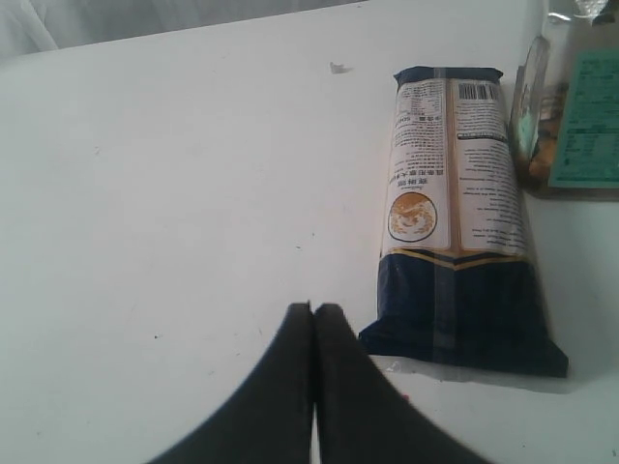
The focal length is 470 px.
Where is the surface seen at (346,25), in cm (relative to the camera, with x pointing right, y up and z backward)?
(4.9, 23.3, -60.1)

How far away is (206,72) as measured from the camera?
566 millimetres

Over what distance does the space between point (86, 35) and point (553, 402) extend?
0.799m

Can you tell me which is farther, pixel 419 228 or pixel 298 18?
pixel 298 18

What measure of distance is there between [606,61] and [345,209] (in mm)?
177

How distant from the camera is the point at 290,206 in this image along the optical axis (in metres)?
0.357

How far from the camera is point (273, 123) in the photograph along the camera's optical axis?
1.485 feet

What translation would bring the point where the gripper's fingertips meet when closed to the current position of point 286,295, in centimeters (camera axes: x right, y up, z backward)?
(-1.5, -2.1, -17.5)

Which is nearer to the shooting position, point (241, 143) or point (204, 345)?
point (204, 345)

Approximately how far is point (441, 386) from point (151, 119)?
1.286 ft

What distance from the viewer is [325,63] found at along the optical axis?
1.736ft

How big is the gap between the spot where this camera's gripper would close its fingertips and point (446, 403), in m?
0.142

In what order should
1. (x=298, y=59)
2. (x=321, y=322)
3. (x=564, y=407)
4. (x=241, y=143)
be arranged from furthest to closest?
(x=298, y=59) > (x=241, y=143) > (x=564, y=407) > (x=321, y=322)

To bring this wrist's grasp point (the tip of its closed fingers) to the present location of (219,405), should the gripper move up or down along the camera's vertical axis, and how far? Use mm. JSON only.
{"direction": "down", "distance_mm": 69}

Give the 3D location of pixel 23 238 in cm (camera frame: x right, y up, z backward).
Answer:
(-22.5, -2.2, -38.0)

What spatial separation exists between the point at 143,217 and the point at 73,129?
0.659ft

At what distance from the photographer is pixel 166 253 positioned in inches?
13.38

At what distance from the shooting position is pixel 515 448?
0.211 meters

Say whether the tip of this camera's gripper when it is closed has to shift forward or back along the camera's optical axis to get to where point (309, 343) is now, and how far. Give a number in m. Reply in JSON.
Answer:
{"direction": "back", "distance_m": 0.026}

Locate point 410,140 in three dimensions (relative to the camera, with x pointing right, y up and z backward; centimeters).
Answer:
(7.5, 5.1, -34.6)

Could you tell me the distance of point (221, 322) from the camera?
0.287 meters

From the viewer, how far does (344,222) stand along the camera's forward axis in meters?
0.335

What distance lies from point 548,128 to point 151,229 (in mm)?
281

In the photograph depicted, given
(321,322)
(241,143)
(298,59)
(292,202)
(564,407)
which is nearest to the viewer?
(321,322)

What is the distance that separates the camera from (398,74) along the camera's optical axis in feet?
1.416

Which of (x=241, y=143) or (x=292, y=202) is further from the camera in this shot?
(x=241, y=143)

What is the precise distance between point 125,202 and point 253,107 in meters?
0.162
